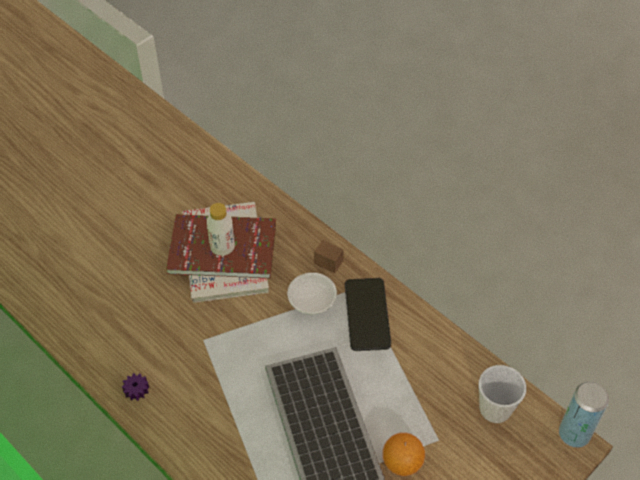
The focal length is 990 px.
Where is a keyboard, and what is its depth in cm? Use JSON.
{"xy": [322, 418], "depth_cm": 165.0}
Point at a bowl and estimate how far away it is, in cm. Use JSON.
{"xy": [312, 293], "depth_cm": 181.3}
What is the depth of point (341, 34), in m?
3.65
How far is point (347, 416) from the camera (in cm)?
164.9
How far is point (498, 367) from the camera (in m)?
1.64
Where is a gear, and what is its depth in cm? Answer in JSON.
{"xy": [135, 387], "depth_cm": 167.9}
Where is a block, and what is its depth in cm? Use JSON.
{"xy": [328, 256], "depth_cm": 182.1}
